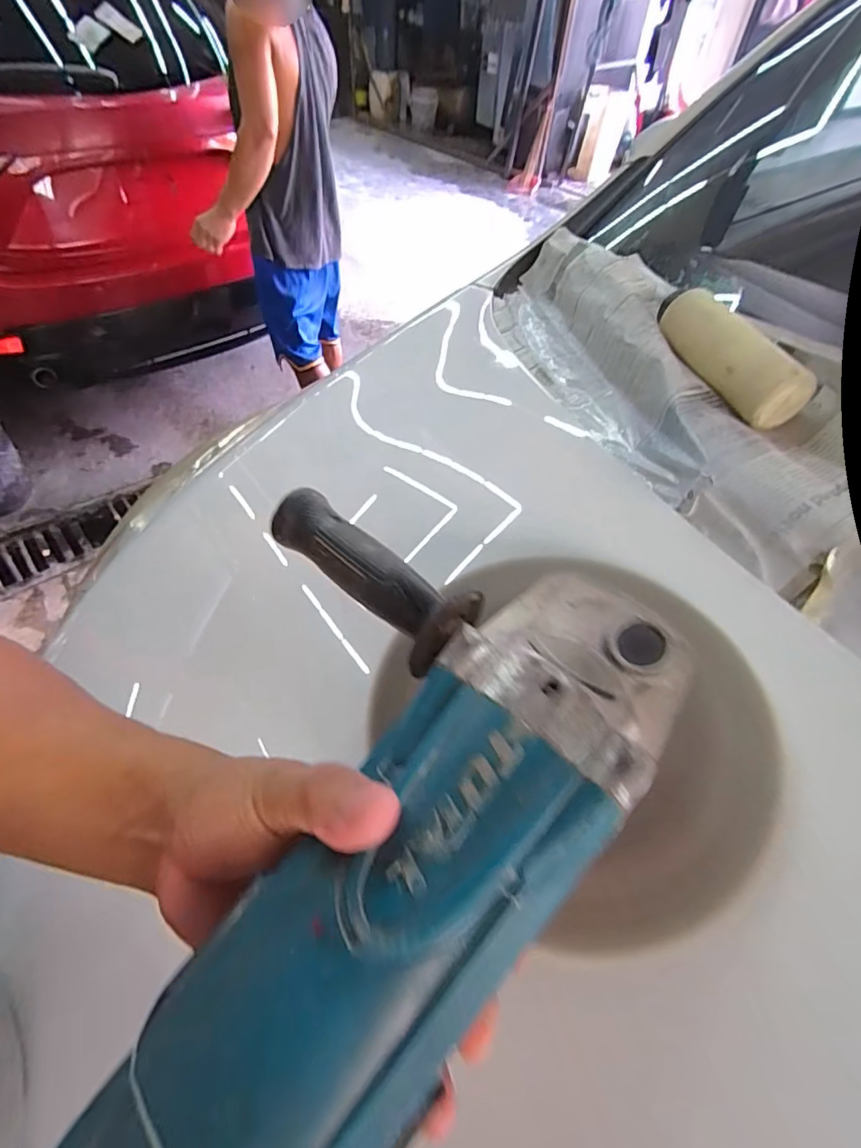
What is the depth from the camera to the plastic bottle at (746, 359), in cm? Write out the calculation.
Opposite edges: (663, 304), (799, 414)
Real size across the view ≈ 15.8 cm
Size in pixels = √((799 - 663)² + (414 - 304)²) = 175 px
Focal length ≈ 510 px
Depth = focal length × real size / size in pixels = 510 × 15.8 / 175 = 46.0 cm
